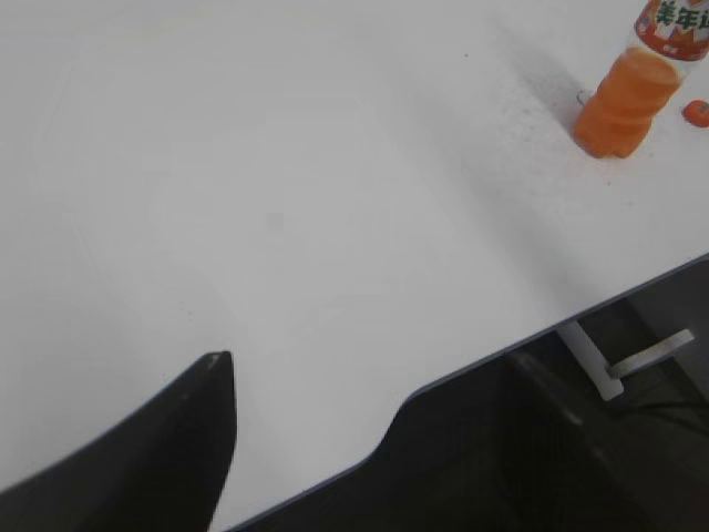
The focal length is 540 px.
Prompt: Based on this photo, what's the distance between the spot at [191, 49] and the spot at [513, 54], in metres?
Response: 0.328 metres

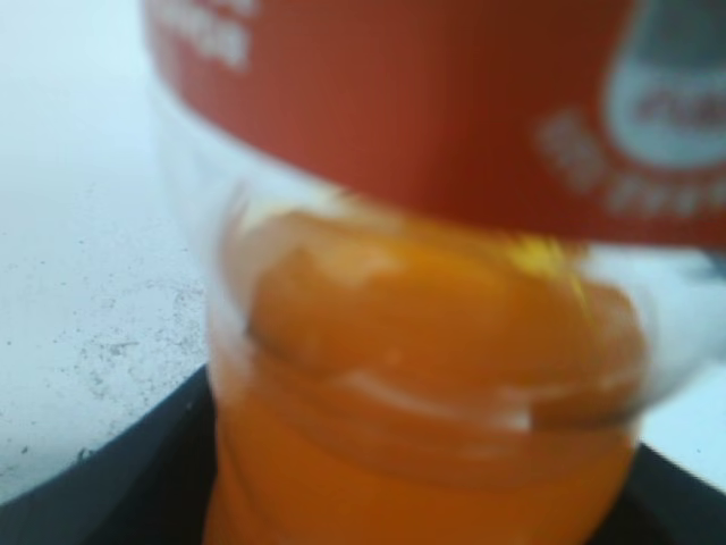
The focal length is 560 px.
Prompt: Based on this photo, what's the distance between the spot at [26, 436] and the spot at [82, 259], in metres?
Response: 0.058 metres

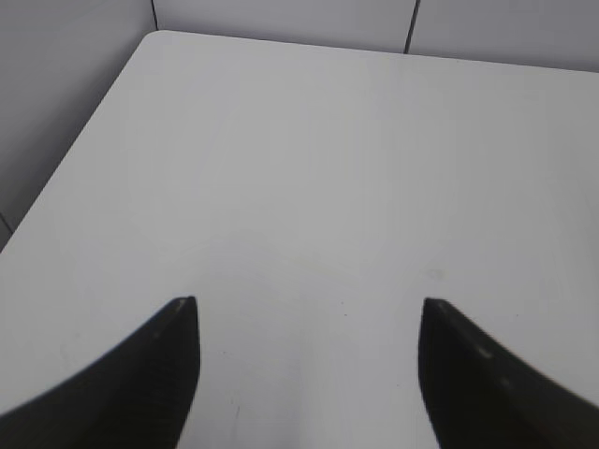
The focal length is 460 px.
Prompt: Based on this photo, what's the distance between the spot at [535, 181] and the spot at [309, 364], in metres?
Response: 0.316 metres

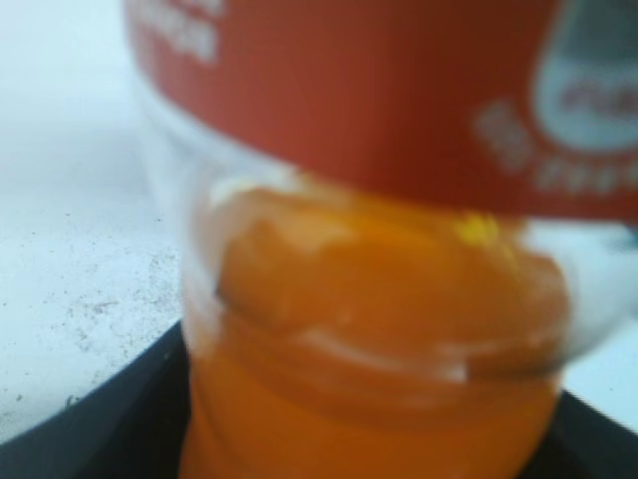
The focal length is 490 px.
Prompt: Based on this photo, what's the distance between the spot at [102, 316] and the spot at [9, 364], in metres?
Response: 0.024 metres

